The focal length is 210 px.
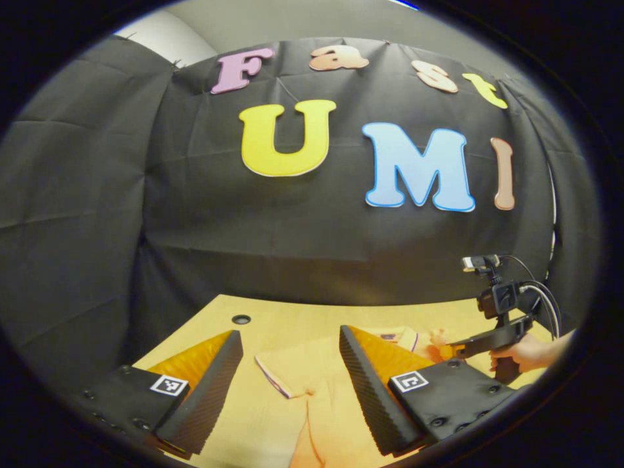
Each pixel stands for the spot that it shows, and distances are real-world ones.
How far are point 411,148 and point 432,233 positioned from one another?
33.8 centimetres

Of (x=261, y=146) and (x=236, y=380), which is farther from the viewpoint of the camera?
(x=261, y=146)

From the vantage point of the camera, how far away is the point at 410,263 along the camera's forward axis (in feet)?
2.129

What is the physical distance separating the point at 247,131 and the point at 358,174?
45.4cm

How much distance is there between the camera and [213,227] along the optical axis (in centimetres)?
70.6

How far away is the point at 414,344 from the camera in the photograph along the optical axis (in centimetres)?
41.4

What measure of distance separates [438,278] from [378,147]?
56.3cm

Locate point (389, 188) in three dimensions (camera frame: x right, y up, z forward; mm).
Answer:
(253, 167, 636)

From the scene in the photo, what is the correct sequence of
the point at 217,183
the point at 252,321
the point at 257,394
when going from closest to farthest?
the point at 257,394 < the point at 252,321 < the point at 217,183

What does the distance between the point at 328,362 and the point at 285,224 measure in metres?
0.484

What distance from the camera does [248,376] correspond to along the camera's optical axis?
1.020 ft

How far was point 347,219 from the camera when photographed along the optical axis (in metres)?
0.666

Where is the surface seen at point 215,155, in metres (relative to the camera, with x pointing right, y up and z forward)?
(-0.371, 0.358, 0.707)

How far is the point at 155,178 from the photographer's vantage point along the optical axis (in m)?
0.731

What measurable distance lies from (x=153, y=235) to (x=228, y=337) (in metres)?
0.892

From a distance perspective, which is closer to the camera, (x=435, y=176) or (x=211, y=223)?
(x=435, y=176)

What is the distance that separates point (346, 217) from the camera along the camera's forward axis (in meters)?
0.666

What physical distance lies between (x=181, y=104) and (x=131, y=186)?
1.813 feet

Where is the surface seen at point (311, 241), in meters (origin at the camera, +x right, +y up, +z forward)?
(-0.002, -0.027, 0.674)

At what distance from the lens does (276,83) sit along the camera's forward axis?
657 mm

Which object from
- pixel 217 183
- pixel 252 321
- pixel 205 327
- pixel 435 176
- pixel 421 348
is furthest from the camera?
pixel 217 183

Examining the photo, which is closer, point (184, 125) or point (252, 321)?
point (252, 321)

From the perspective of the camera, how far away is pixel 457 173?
597 millimetres
